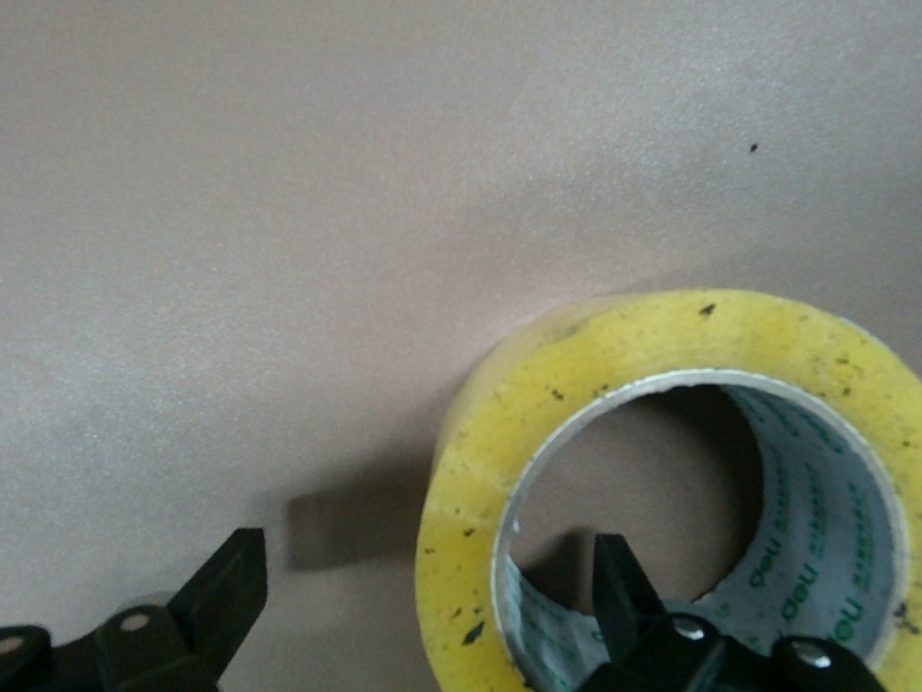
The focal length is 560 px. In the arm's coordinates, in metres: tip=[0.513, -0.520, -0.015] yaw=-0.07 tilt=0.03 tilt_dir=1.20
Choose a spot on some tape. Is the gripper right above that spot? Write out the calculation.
Tape: pixel (830, 568)
Going straight down, the gripper lands at: (430, 563)
Offset right in the picture ≈ 0.093 m
Offset up in the picture ≈ 0.014 m
Picture right, in the arm's axes = (cos(yaw), sin(yaw)) = (cos(-0.07), sin(-0.07)) = (0.998, -0.070)
Picture up, in the arm's axes = (-sin(yaw), cos(yaw)) = (0.070, 0.998)
Move = offset right × picture right + offset up × picture up = 0.093 × (0.998, -0.070) + 0.014 × (0.070, 0.998) = (0.094, 0.007) m
Target = tip + move = (0.513, -0.520) + (0.094, 0.007) = (0.607, -0.513) m
Length of the move = √(0.094² + 0.007²) = 0.094 m
Lined up (within 0.02 m)? 0.094 ≥ 0.02, so no
